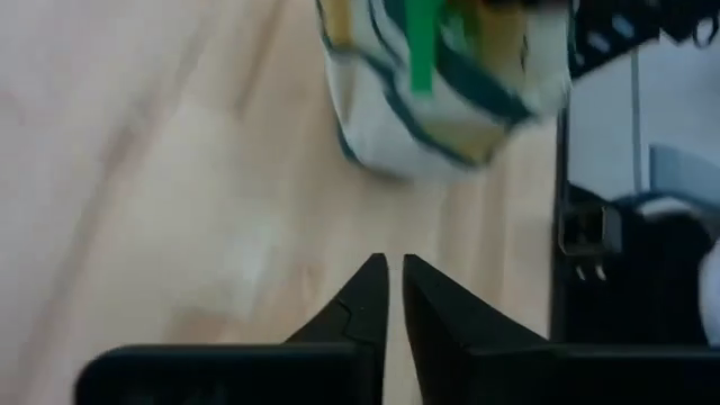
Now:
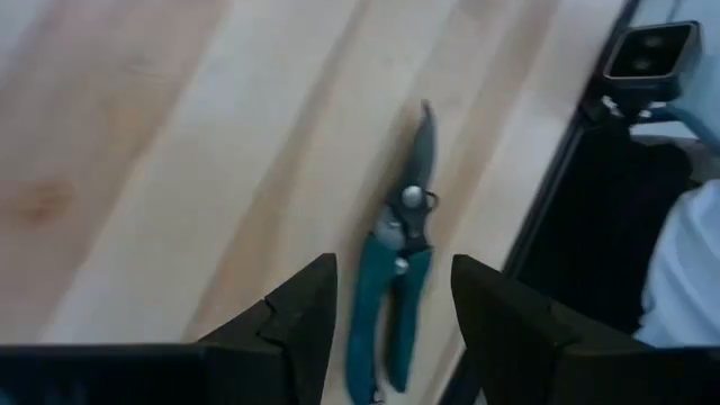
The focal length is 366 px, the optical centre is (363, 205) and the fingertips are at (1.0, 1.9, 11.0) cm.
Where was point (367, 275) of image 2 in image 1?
out of view
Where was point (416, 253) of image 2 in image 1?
out of view
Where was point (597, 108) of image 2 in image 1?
[568, 273]
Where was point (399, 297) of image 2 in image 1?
out of view
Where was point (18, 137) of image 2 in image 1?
out of view
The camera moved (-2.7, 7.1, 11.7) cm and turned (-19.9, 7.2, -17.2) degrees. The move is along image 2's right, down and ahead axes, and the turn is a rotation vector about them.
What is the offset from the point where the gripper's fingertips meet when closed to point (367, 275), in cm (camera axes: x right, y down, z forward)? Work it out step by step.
Same point in image 1: out of view, so can't triangulate
Estimated depth: about 19.0 cm
Right of the camera = (x - centre x) * depth / focal length = (367 - 363) * 19.0 / 366 = 0.2 cm
Down from the camera = (y - centre y) * depth / focal length = (275 - 205) * 19.0 / 366 = 3.6 cm
From the fingertips = (right, down, depth) - fingertips = (0.2, 3.6, 19.0) - (1.0, 1.9, 11.0) = (-0.8, 1.7, 8.0) cm
Would closing now pinch that exact spot? no
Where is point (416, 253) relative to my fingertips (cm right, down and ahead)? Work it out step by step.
Same point in image 1: out of view, so can't triangulate
Estimated depth: about 20.3 cm
Right of the camera = (x - centre x) * depth / focal length = (416 - 363) * 20.3 / 366 = 2.9 cm
Down from the camera = (y - centre y) * depth / focal length = (253 - 205) * 20.3 / 366 = 2.7 cm
From the fingertips = (right, down, depth) - fingertips = (2.9, 2.7, 20.3) - (1.0, 1.9, 11.0) = (1.9, 0.8, 9.3) cm
Would closing now pinch that exact spot? no
